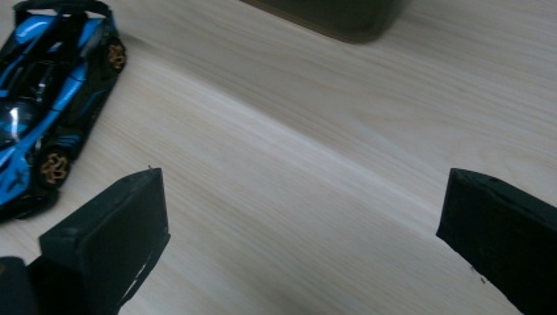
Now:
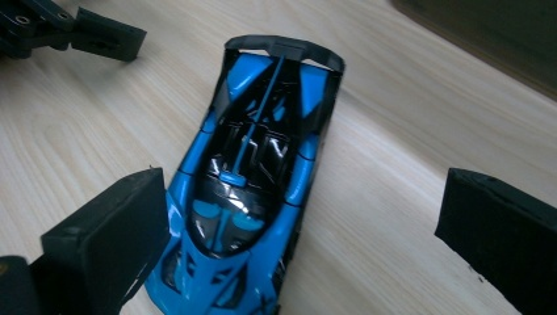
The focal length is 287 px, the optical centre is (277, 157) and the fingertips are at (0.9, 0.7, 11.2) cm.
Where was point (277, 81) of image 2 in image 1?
[53, 27]
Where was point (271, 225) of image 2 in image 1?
[35, 125]
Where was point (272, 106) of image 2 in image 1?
[49, 45]
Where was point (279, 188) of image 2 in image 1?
[49, 100]
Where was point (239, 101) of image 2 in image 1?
[24, 46]
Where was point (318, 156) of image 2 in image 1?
[101, 84]
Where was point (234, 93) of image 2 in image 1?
[19, 41]
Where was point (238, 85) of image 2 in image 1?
[22, 34]
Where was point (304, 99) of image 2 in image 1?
[80, 39]
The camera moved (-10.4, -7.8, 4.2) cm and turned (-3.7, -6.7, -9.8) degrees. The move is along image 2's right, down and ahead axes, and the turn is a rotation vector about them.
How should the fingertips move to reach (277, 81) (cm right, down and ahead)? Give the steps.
Same point in image 1: (53, 27)
Lens distortion: small
With the camera's turn undone = (53, 27) rotated by (3.7, 6.7, 9.8) degrees = (121, -18)
Disparity in x = 121 - 277 = -156 px
Pixels from centre = 121 - 277 = -156 px
Depth = (focal length · move right - pixels from centre · move ahead) / disparity = (287 · (-10.4) - (-156) · 4.2) / (-156) = (-2984.8 - (-655.2)) / (-156) = -2329.6 / (-156) = 14.9 cm
Right of the camera = (x - centre x) · depth / focal length = (277 - 277) · 14.9 / 287 = 0.0 cm
Down from the camera = (y - centre y) · depth / focal length = (81 - 157) · 14.9 / 287 = -3.9 cm
Offset = (right, down, depth) - fingertips = (0.0, -3.9, 14.9) - (0.9, 0.7, 11.2) = (-0.9, -4.6, 3.7) cm
Between the fingers? no
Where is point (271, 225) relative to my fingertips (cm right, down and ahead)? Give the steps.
Same point in image 1: (35, 125)
Lens distortion: small
With the camera's turn undone = (35, 125) rotated by (3.7, 6.7, 9.8) degrees = (94, 74)
Disparity in x = 94 - 271 = -177 px
Pixels from centre = 94 - 277 = -183 px
Depth = (focal length · move right - pixels from centre · move ahead) / disparity = (287 · (-10.4) - (-183) · 4.2) / (-177) = (-2984.8 - (-768.6)) / (-177) = -2216.2 / (-177) = 12.5 cm
Right of the camera = (x - centre x) · depth / focal length = (271 - 277) · 12.5 / 287 = -0.3 cm
Down from the camera = (y - centre y) · depth / focal length = (225 - 157) · 12.5 / 287 = 3.0 cm
Offset = (right, down, depth) - fingertips = (-0.3, 3.0, 12.5) - (0.9, 0.7, 11.2) = (-1.2, 2.3, 1.3) cm
Between the fingers? no
